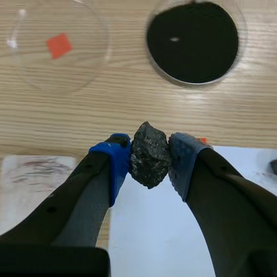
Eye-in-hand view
I'd like the distance from the camera to the paper near (150, 231). Answer in a sentence.
=> The camera is separated from the paper near (150, 231) by 20.0 centimetres.
Estimate how far from the lens the rock near (148, 151) is. Answer in a sentence.
=> Seen from the camera, the rock near (148, 151) lies at a depth of 12.1 centimetres.
Could you tell me the width of the rock near (148, 151)? Answer in a sentence.
=> The width of the rock near (148, 151) is 2.5 centimetres.
Between the bench near (116, 110) and the rock near (148, 151), how far is it? Answer in a sentence.
=> The actual distance between the rock near (148, 151) and the bench near (116, 110) is close to 9.8 centimetres.
